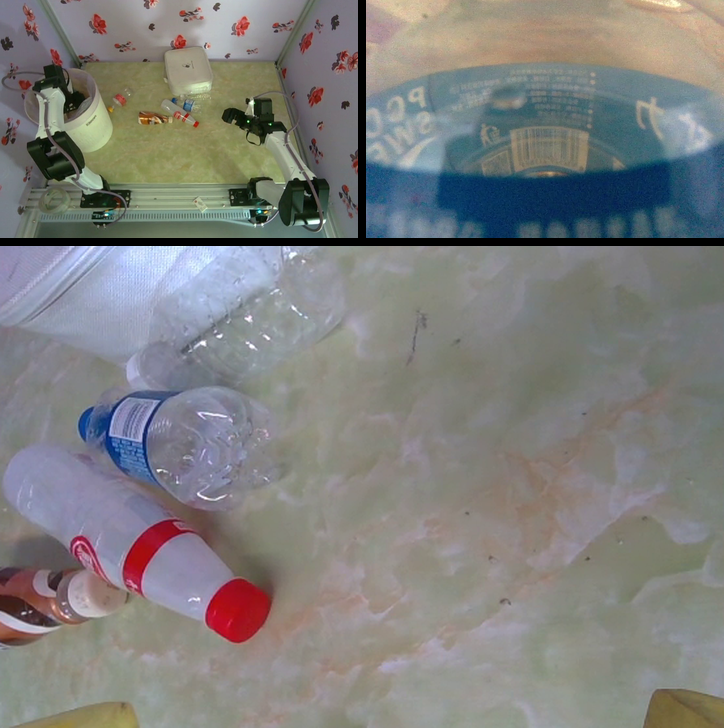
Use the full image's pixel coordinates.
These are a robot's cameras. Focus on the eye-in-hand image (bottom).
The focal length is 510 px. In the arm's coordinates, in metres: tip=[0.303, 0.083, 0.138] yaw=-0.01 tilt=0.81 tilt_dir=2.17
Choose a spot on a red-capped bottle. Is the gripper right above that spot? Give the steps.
Red-capped bottle: pixel (143, 554)
Spot straight below the gripper: (556, 667)
Gap right in the image ≈ -0.199 m
Gap up in the image ≈ 0.058 m
Image right, in the arm's axes = (cos(yaw), sin(yaw)) = (cos(-0.01), sin(-0.01)) = (1.000, -0.010)
Image up, in the arm's axes = (-sin(yaw), cos(yaw)) = (0.010, 1.000)
Move = gap right × image right + gap up × image up = -0.199 × (1.000, -0.010) + 0.058 × (0.010, 1.000) = (-0.198, 0.060) m
Target = tip + move = (0.303, 0.083) + (-0.198, 0.060) = (0.105, 0.143) m
Distance to move = √((-0.198)² + 0.060²) = 0.207 m
Lined up (within 0.02 m)? 0.207 ≥ 0.02, so no
